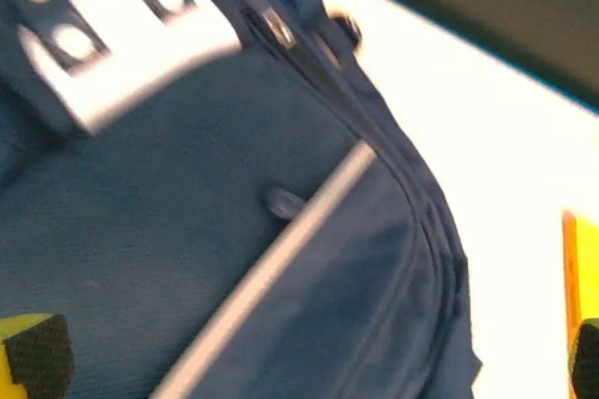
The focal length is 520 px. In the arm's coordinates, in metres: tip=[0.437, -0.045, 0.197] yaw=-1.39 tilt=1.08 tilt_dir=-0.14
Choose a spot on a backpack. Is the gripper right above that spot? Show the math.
Backpack: pixel (217, 274)
Spot straight below the gripper: (137, 393)
Gap right in the image ≈ 0.025 m
Gap up in the image ≈ 0.050 m
Image right, in the arm's axes = (cos(yaw), sin(yaw)) = (cos(-1.39), sin(-1.39)) = (0.180, -0.984)
Image up, in the arm's axes = (-sin(yaw), cos(yaw)) = (0.984, 0.180)
Move = gap right × image right + gap up × image up = 0.025 × (0.180, -0.984) + 0.050 × (0.984, 0.180) = (0.054, -0.016) m
Goal = tip + move = (0.437, -0.045) + (0.054, -0.016) = (0.491, -0.061) m
Length of the move = √(0.054² + (-0.016)²) = 0.056 m
Lined up (within 0.02 m)? 0.056 ≥ 0.02, so no
